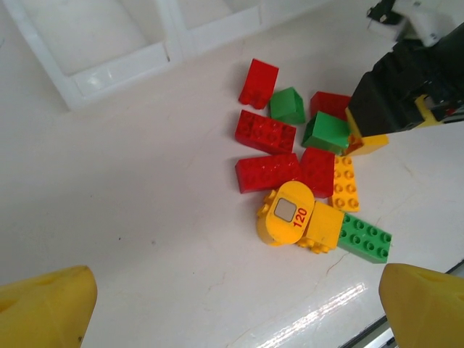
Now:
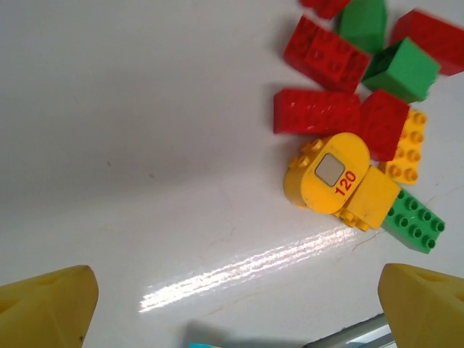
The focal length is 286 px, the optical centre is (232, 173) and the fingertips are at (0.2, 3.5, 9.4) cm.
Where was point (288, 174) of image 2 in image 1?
[258, 221]
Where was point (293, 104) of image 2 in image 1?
[249, 168]
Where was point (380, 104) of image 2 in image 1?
[311, 156]
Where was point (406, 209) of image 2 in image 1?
[356, 230]
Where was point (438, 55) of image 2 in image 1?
[344, 116]
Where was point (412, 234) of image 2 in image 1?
[367, 248]
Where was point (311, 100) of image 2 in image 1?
[261, 163]
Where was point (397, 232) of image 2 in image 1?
[354, 249]
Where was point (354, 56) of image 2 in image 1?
[284, 129]
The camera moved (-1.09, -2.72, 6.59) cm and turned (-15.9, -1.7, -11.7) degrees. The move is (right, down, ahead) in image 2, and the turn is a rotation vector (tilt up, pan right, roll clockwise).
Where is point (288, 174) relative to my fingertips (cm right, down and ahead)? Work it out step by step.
Same point in image 1: (258, 221)
Lens distortion: small
Corrected for the turn = (258, 221) rotated by (15.9, 1.7, 11.7) degrees = (264, 147)
Parallax in y = 147 - 174 = -27 px
Pixels from centre = 147 - 173 = -26 px
Depth = (focal length * move down - pixels from centre * move ahead) / parallax = (286 * (-2.72) - (-26) * 6.59) / (-27) = (-777.92 - (-171.34)) / (-27) = -606.58 / (-27) = 22.5 cm
Right of the camera = (x - centre x) * depth / focal length = (288 - 232) * 22.5 / 286 = 4.4 cm
Down from the camera = (y - centre y) * depth / focal length = (174 - 173) * 22.5 / 286 = 0.1 cm
Offset = (right, down, depth) - fingertips = (4.4, 0.1, 22.5) - (0.2, 3.5, 9.4) = (4.2, -3.4, 13.1) cm
Between the fingers? no
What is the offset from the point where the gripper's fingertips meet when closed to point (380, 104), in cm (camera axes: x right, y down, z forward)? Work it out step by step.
Same point in image 1: (311, 156)
Lens distortion: small
Corrected for the turn = (311, 156) rotated by (15.9, 1.7, 11.7) degrees = (335, 92)
Parallax in x = 335 - 380 = -45 px
Pixels from centre = 335 - 232 = 103 px
Depth = (focal length * move right - pixels from centre * move ahead) / parallax = (286 * (-1.09) - 103 * 6.59) / (-45) = (-311.74 - 678.77) / (-45) = -990.51 / (-45) = 22.0 cm
Right of the camera = (x - centre x) * depth / focal length = (380 - 232) * 22.0 / 286 = 11.4 cm
Down from the camera = (y - centre y) * depth / focal length = (104 - 173) * 22.0 / 286 = -5.3 cm
Offset = (right, down, depth) - fingertips = (11.4, -5.3, 22.0) - (0.2, 3.5, 9.4) = (11.2, -8.8, 12.6) cm
Between the fingers? no
